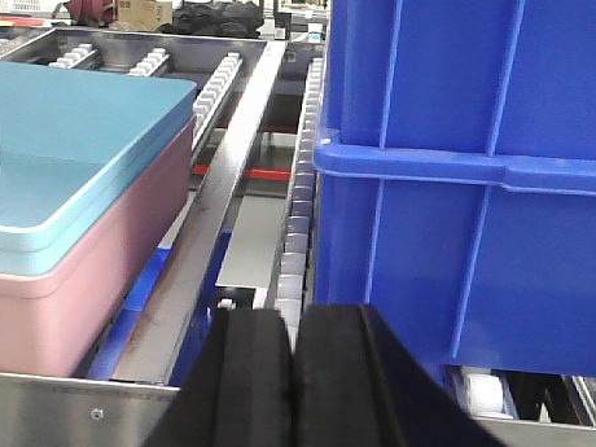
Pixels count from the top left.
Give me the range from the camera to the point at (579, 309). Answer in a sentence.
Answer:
Relative to the camera, the point at (579, 309) sits at a depth of 451 mm.
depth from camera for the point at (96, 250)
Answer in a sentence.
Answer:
By my estimate, the point at (96, 250) is 461 mm from the camera.
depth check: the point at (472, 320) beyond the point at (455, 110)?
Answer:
Yes
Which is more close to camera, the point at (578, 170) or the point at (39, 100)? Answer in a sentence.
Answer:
Out of the point at (578, 170) and the point at (39, 100), closest to the camera is the point at (578, 170).
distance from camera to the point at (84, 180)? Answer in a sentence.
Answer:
The z-distance from the camera to the point at (84, 180) is 662 mm.
